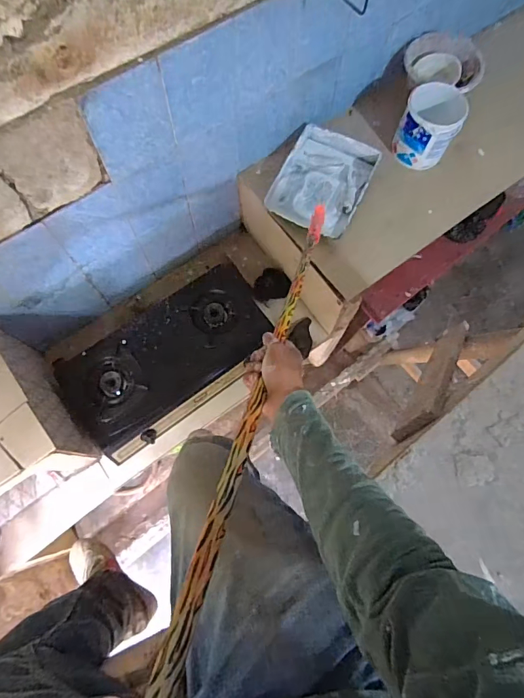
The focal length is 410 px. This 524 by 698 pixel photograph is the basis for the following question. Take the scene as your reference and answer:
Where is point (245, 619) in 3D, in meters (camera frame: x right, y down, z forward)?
(-0.016, 0.277, 0.417)

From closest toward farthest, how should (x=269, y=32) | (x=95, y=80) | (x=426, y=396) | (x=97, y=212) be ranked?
(x=426, y=396)
(x=95, y=80)
(x=269, y=32)
(x=97, y=212)

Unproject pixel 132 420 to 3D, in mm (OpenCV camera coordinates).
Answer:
(-424, 233, 1335)

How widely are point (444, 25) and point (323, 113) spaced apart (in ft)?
1.702

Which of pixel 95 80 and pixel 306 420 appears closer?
pixel 306 420

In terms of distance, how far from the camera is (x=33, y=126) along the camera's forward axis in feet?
2.715

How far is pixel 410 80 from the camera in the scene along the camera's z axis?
1.349m

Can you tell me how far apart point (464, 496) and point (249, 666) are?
344mm

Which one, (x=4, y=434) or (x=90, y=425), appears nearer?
(x=4, y=434)

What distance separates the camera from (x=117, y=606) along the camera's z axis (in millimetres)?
786

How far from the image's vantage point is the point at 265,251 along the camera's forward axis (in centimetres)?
155.0

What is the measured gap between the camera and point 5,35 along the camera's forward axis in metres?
0.673

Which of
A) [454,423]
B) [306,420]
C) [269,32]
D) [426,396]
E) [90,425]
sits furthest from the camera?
[90,425]

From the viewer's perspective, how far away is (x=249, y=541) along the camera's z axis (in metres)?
0.469

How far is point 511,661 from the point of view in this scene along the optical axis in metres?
0.236

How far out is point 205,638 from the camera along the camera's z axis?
1.416 feet

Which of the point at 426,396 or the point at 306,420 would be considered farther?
the point at 426,396

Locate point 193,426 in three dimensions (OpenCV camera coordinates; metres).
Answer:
(-0.229, 0.260, 1.366)

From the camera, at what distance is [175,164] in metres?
1.147

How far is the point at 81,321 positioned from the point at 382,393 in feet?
4.664

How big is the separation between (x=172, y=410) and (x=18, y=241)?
66.5 cm

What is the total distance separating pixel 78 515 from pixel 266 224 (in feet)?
3.863

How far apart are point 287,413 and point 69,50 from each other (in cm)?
79.2
